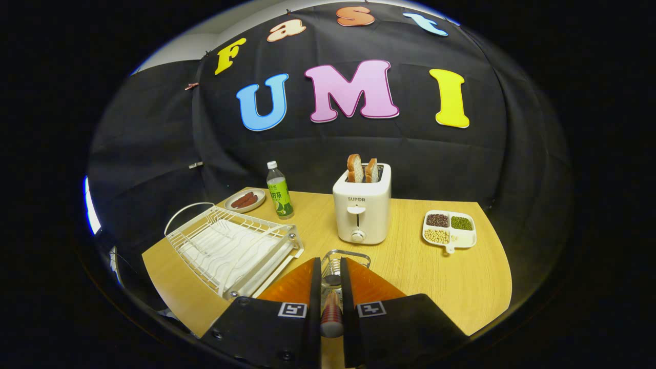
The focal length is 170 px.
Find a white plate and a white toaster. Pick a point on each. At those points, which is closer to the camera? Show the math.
White plate: at (258, 192), depth: about 73.2 cm
White toaster: at (361, 198), depth: about 31.9 cm
Depths: 31.9 < 73.2
Answer: white toaster
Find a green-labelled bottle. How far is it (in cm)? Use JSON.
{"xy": [277, 182], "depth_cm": 47.6}
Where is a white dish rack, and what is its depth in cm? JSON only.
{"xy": [236, 247], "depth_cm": 39.5}
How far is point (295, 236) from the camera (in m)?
0.368
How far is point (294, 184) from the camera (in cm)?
78.4
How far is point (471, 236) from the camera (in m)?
0.296
